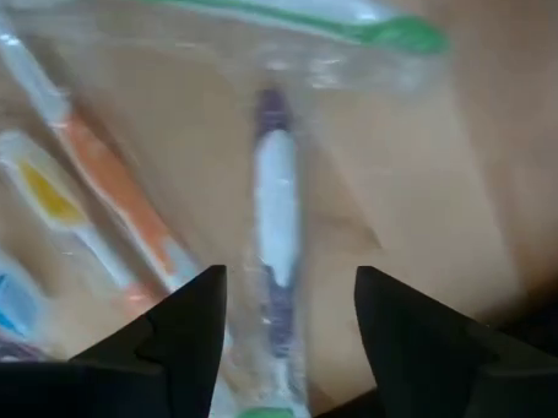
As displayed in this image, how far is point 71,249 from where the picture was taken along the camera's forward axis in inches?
5.16

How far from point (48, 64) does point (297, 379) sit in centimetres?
16.8

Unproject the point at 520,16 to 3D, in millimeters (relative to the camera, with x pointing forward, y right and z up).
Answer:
(118, 69, 55)

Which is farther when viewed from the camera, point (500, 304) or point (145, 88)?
point (500, 304)

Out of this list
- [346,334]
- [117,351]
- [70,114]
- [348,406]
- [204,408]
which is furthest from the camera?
[348,406]

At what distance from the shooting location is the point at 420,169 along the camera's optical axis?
14.1 centimetres

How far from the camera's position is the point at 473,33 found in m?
0.118

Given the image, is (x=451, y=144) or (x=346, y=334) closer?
(x=451, y=144)

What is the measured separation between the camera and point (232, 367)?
0.179m

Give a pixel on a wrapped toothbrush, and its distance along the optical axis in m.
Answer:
(276, 224), 0.141 m

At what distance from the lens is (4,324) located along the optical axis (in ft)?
0.433

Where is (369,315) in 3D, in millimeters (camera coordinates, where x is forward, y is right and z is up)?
(96, 21, -25)

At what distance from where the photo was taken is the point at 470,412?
0.060 meters

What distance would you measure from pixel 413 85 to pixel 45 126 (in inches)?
4.25

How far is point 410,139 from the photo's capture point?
0.133 meters

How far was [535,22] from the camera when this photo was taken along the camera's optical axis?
0.120m

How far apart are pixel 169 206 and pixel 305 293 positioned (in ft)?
0.223

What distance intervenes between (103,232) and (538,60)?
0.486ft
